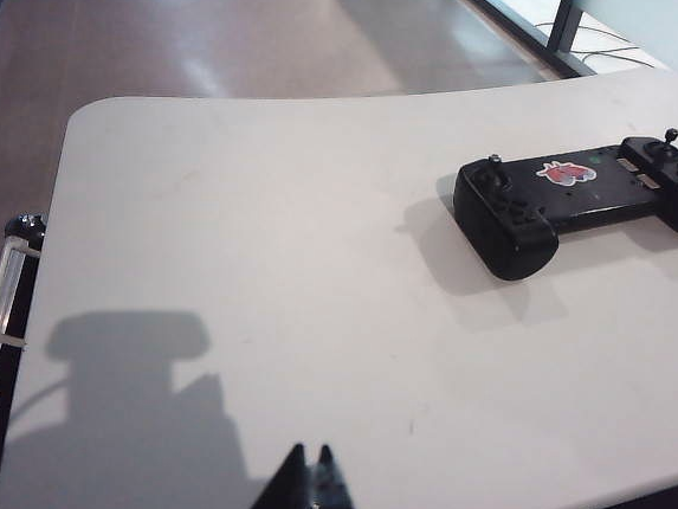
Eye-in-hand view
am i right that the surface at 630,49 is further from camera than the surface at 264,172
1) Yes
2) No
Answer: 1
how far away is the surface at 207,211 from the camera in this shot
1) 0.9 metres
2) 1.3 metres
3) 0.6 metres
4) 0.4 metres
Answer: 4
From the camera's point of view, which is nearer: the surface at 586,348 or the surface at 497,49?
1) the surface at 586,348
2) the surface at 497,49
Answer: 1
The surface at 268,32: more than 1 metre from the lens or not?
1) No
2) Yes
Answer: 2
